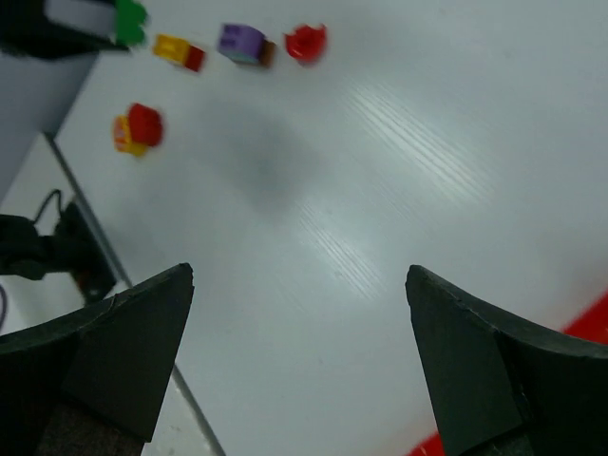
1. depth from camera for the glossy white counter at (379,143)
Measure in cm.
~40.0 cm
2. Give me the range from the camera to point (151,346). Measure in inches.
~4.4 in
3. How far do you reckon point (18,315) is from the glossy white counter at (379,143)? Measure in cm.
~83.2 cm
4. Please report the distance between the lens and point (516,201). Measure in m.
~0.333 m
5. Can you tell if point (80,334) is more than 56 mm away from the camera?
yes
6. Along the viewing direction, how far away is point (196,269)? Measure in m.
~0.522 m
